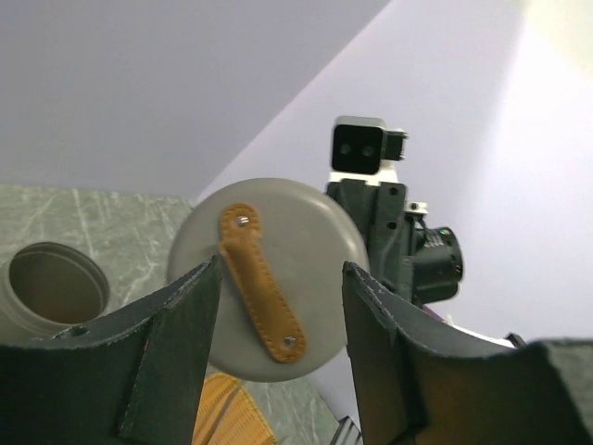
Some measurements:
Q1. what depth is point column 52, row 197 at
Options: 64 cm | 102 cm
A1. 64 cm

Q2. what depth is point column 561, row 24 at
Options: 26 cm | 52 cm | 73 cm | 37 cm
A2. 73 cm

Q3. what depth is point column 226, row 122 at
Options: 149 cm | 85 cm
A3. 85 cm

Q4. what depth is point column 510, row 130 at
Options: 155 cm | 38 cm | 77 cm
A4. 77 cm

Q5. what depth is point column 516, row 164 at
Options: 35 cm | 76 cm
A5. 76 cm

